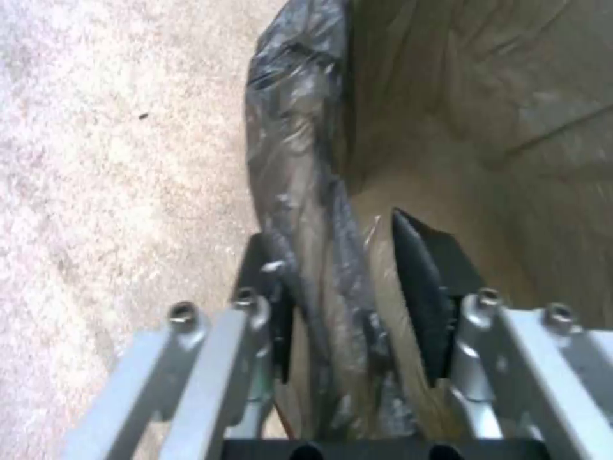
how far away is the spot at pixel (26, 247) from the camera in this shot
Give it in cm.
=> 27.4
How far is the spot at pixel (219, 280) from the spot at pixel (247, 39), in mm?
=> 243
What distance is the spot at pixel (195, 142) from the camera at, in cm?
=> 33.9
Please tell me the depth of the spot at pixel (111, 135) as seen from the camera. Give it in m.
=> 0.321
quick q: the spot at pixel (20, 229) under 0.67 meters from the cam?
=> Yes.
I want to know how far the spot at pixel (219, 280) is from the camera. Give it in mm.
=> 299
